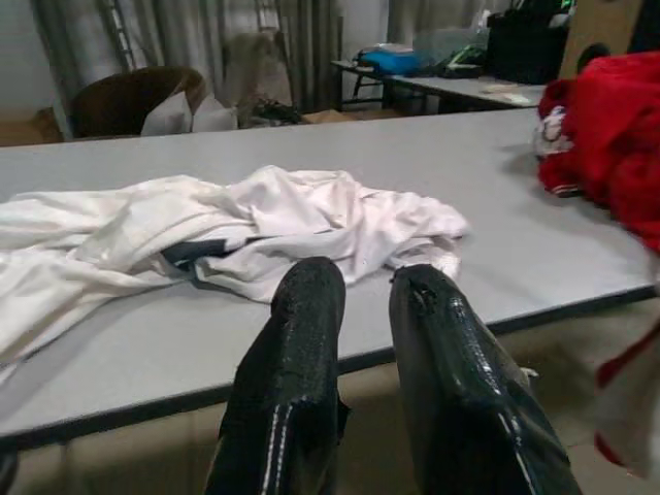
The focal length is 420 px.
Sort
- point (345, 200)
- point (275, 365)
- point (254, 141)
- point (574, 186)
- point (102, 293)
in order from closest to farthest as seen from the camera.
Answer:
point (275, 365) → point (102, 293) → point (345, 200) → point (574, 186) → point (254, 141)

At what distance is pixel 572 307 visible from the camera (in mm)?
349

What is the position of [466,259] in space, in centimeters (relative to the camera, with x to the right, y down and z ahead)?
(12.8, 0.7, 41.0)

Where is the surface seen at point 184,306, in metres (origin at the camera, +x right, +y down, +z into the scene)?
(-0.123, 0.045, 0.347)

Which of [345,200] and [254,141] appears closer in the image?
[345,200]

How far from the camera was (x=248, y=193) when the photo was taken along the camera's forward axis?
0.410 meters

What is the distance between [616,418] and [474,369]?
47.3 cm

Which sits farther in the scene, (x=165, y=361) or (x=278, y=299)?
(x=165, y=361)

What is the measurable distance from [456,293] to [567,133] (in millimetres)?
564

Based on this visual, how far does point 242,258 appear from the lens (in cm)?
35.6

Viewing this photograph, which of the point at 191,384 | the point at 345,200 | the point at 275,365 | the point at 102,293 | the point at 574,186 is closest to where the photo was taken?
the point at 275,365

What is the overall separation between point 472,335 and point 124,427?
0.270 m

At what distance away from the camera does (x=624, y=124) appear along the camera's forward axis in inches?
18.36

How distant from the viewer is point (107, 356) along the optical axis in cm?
29.9

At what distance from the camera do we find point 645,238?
1.420 ft

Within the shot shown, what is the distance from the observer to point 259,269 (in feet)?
1.177

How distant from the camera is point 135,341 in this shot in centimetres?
31.2

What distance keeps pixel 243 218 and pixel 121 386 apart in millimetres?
180

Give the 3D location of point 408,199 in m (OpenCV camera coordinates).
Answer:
(0.079, -0.056, 0.447)

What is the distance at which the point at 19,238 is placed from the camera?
1.393ft

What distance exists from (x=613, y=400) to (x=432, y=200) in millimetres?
277

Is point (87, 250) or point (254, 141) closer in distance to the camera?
point (87, 250)

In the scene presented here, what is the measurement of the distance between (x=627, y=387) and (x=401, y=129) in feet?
2.109
